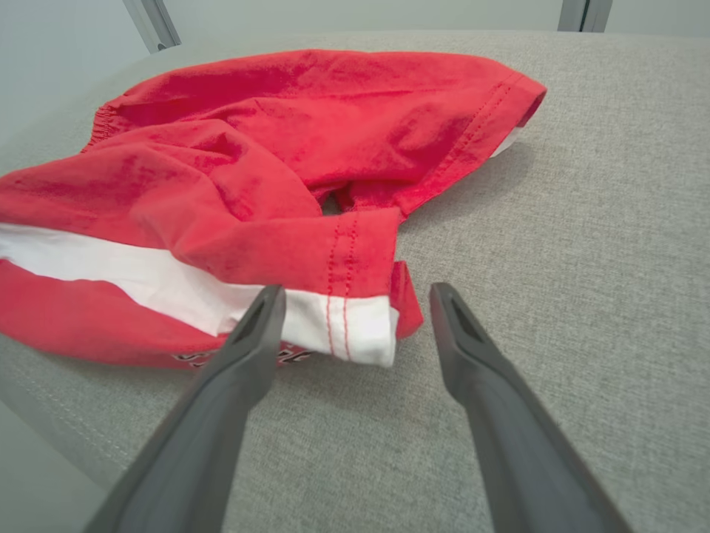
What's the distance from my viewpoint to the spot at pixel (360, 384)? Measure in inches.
6.1
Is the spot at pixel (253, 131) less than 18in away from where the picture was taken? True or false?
true
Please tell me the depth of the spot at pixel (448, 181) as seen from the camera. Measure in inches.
7.2
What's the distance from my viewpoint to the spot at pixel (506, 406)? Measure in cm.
7.1
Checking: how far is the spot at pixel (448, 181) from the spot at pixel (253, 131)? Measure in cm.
12.9
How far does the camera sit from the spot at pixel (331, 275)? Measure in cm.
12.1
